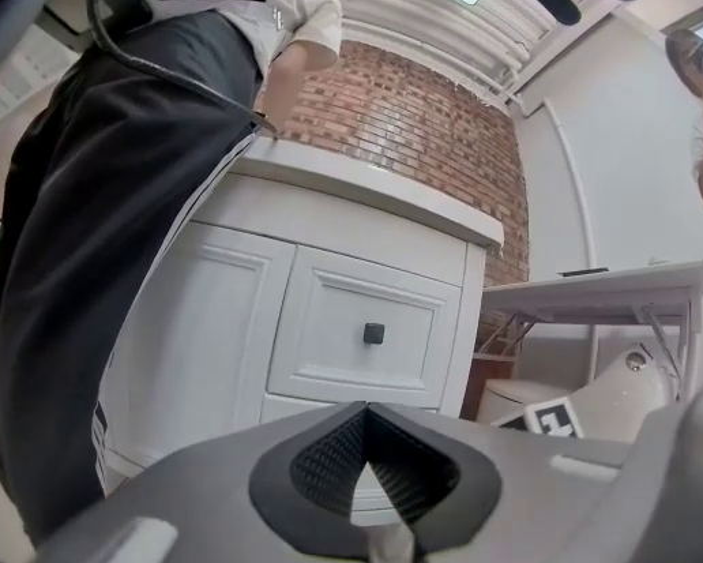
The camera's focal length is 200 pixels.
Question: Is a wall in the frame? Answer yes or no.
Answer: Yes

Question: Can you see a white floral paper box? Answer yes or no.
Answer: No

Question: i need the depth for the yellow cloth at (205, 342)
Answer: Not in view

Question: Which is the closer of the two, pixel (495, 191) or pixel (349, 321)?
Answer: Pixel (349, 321)

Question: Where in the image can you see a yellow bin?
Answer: Yellow bin not visible

